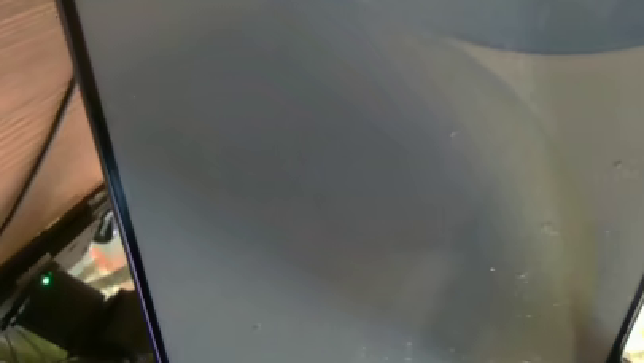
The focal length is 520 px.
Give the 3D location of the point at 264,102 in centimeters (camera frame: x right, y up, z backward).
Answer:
(-0.7, 0.9, -6.1)

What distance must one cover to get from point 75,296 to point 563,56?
530 millimetres

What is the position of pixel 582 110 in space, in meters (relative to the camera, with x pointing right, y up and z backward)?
(0.030, 0.008, -0.057)

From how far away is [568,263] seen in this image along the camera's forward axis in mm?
67

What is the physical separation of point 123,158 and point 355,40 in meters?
0.033

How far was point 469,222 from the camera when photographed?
0.066m

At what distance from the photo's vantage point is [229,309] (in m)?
0.077

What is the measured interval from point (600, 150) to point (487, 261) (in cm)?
2.0

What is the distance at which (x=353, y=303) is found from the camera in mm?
74

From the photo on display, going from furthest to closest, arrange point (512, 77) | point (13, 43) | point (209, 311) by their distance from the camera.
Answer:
point (13, 43), point (209, 311), point (512, 77)

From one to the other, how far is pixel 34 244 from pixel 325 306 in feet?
1.740

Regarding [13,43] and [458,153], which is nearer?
[458,153]

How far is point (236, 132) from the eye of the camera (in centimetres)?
6.4

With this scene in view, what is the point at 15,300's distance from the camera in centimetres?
48.4

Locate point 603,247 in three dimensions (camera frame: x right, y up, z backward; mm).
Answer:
(38, -9, -66)

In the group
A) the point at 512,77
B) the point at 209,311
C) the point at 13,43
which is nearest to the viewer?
the point at 512,77

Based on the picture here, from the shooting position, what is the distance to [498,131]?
6.0 cm

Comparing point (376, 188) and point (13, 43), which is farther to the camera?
point (13, 43)

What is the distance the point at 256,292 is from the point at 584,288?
4.6 cm

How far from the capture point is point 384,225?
67 millimetres

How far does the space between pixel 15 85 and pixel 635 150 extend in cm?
37.5

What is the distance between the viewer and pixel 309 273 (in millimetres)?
72

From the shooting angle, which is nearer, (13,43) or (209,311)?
(209,311)
